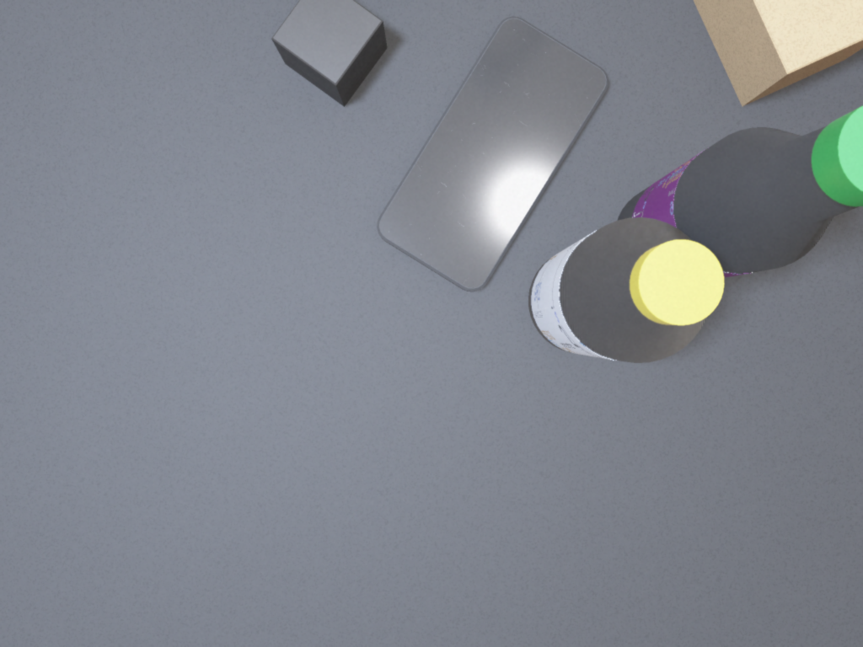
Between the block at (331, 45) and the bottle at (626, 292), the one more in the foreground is the bottle.
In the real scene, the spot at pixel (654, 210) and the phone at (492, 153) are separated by 4.5 inches, point to point.
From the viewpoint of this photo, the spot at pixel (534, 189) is 18.3 inches away.
